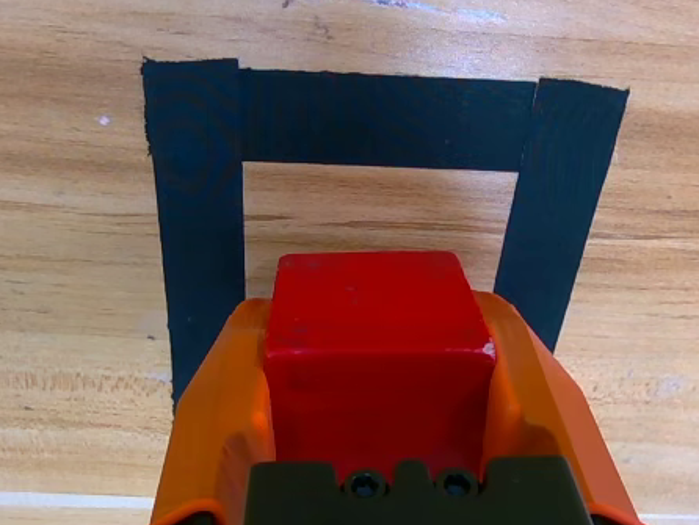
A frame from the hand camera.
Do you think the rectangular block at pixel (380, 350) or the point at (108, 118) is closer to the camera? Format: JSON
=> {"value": "rectangular block at pixel (380, 350)"}
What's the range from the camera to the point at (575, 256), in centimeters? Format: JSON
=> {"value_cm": 15.2}
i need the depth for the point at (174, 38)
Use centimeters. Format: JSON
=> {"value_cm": 12.6}
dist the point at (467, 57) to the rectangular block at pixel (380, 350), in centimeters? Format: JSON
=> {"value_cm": 6.5}
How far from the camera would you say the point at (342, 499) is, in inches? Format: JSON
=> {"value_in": 2.9}
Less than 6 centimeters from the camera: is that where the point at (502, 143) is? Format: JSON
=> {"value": false}
